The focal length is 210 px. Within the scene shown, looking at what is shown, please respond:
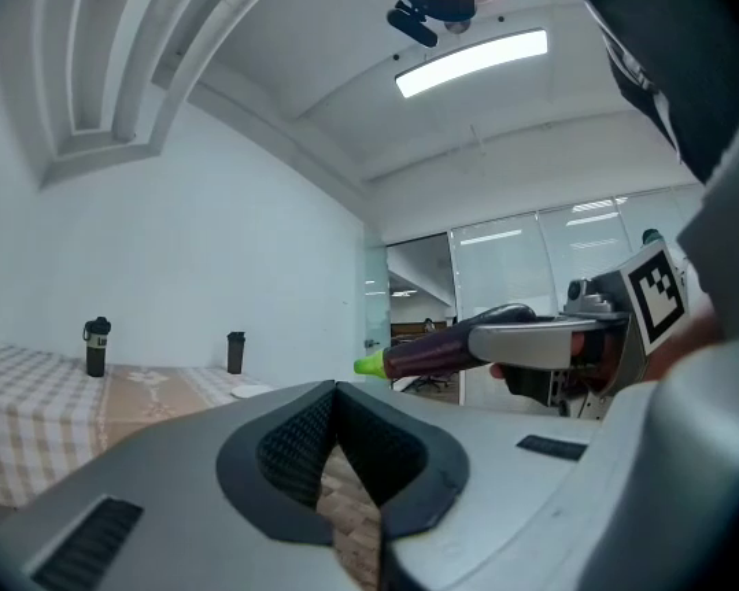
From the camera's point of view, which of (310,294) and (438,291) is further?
(438,291)

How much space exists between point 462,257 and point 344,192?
178.5 cm

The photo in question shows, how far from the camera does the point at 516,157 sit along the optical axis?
2125 millimetres

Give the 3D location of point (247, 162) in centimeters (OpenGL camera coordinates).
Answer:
(-88.0, 97.4, -116.8)

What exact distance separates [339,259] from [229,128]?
1.539 m

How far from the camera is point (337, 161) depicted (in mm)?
2434

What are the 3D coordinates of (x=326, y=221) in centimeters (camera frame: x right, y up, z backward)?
(-42.0, 74.7, -196.0)

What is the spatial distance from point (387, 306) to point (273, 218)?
77.99 inches

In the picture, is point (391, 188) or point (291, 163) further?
point (391, 188)

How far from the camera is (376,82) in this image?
150.3 centimetres

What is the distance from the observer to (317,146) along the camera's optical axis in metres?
2.075

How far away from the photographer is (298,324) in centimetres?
154.1

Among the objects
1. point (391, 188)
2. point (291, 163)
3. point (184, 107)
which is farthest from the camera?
point (391, 188)

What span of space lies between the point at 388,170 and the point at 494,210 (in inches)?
63.30

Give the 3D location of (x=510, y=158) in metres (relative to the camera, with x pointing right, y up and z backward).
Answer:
(1.938, 1.742, -2.163)

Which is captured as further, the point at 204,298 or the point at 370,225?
the point at 370,225

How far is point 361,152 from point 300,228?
5.913 ft

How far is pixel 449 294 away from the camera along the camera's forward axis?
3.674 m

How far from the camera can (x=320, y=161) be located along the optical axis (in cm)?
217.2

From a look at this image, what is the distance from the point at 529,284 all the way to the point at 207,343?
2989 millimetres

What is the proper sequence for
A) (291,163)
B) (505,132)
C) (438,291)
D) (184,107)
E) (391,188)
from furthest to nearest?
(438,291) > (391,188) > (505,132) > (291,163) > (184,107)

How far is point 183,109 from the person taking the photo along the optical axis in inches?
26.83

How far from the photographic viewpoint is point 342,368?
1973 millimetres
